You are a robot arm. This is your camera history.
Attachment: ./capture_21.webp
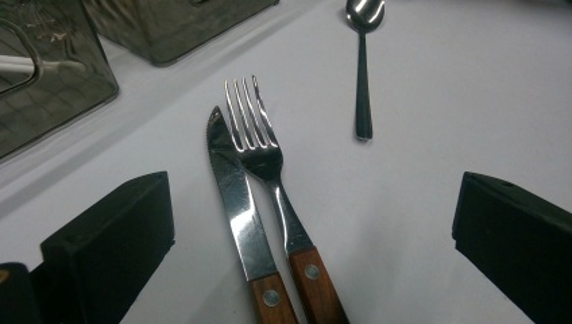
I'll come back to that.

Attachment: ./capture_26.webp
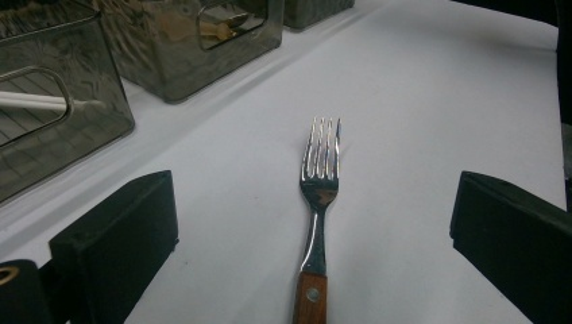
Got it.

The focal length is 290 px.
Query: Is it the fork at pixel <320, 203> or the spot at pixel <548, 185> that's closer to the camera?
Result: fork at pixel <320, 203>
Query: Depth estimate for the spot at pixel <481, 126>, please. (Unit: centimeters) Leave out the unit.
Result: 24.4
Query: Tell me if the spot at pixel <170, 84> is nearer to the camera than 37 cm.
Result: Yes.
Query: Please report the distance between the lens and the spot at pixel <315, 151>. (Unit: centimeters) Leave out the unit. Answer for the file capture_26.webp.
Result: 20.6
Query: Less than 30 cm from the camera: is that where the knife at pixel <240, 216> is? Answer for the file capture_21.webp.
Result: Yes.
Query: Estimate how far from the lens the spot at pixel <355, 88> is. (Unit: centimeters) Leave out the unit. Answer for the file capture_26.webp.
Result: 26.7
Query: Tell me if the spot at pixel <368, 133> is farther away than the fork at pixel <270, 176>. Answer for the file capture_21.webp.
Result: Yes.
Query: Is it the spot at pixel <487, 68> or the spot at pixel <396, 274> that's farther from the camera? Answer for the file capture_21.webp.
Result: spot at pixel <487, 68>
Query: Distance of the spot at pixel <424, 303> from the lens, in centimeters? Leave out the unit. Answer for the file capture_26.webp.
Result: 14.1
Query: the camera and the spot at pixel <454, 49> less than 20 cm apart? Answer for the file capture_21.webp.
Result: No.
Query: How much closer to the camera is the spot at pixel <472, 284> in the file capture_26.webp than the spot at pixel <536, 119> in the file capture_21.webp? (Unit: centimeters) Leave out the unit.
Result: 5.7
